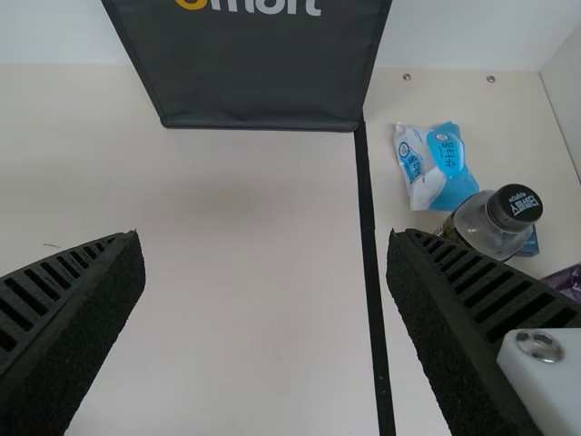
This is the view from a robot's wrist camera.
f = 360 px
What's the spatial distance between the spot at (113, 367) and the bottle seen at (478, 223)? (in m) Roughly 0.416 metres in a straight line.
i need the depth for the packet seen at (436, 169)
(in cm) I'd say 43.8 centimetres.
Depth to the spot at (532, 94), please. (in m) 0.577 metres, roughly.
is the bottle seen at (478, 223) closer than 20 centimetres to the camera no
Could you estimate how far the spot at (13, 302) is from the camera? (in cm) Roughly 7.5 centimetres from the viewpoint.
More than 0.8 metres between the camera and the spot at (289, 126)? no
